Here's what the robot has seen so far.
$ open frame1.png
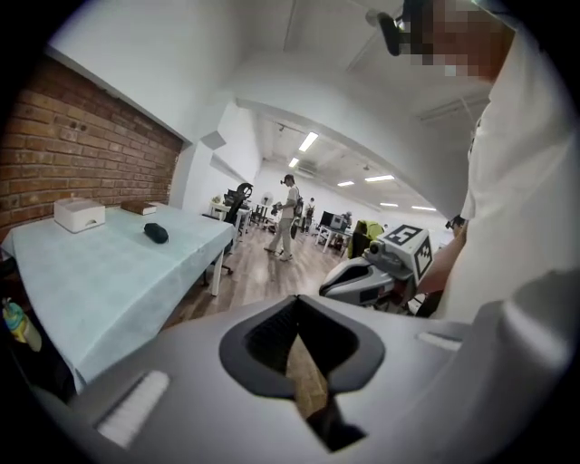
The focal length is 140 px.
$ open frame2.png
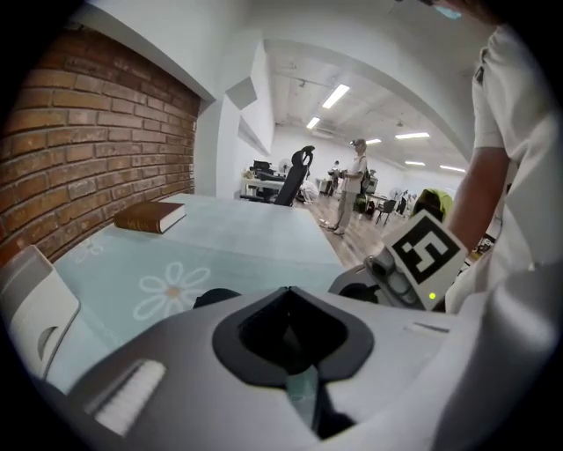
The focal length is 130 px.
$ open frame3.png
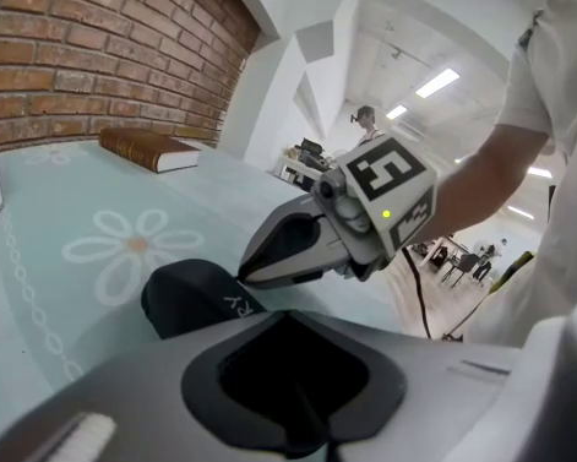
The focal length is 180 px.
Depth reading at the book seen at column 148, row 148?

0.3 metres

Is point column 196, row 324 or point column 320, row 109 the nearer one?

point column 196, row 324

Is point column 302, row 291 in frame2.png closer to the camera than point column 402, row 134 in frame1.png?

yep

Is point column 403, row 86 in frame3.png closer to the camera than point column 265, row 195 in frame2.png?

nope

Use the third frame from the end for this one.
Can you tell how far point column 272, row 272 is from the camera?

2.1 metres

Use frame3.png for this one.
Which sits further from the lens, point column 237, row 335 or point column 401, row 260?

point column 401, row 260

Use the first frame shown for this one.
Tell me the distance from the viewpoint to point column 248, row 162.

3.6 metres

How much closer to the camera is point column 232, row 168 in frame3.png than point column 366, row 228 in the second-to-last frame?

2.2 metres

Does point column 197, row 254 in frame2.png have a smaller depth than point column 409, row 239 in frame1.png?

nope

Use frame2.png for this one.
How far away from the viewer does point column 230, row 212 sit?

0.5 metres

